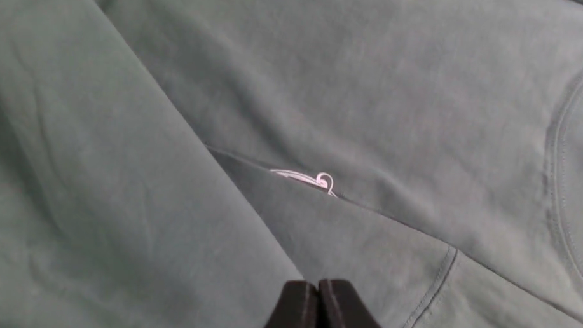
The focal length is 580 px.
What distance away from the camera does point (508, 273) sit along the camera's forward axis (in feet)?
0.949

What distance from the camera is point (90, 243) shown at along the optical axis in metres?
0.257

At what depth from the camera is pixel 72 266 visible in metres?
0.260

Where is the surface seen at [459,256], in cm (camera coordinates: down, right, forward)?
(4.6, 8.4, 28.7)

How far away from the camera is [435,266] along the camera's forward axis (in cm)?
28.5

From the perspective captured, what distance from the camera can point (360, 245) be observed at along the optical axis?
28.3 cm

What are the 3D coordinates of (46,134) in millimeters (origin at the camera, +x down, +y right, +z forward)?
(-13, -104, 247)

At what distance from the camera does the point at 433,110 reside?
30.4 centimetres

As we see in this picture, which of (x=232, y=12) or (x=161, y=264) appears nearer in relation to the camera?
(x=161, y=264)

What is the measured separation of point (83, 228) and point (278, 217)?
89mm

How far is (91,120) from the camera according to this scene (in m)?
0.250

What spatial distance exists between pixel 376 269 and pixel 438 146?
0.239ft

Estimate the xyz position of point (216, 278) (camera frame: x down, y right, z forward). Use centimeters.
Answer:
(5.0, -3.2, 24.9)

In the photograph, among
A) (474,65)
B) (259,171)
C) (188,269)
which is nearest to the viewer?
(188,269)

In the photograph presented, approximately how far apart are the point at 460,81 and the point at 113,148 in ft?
0.596

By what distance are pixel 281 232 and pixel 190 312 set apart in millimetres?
58

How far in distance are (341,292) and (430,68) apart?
0.224 meters

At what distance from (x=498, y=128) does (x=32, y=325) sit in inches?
9.68

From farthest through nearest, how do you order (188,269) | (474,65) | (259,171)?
(474,65)
(259,171)
(188,269)

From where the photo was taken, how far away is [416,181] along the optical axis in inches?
11.58

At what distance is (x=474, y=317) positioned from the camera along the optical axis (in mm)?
282

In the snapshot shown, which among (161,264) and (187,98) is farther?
(187,98)
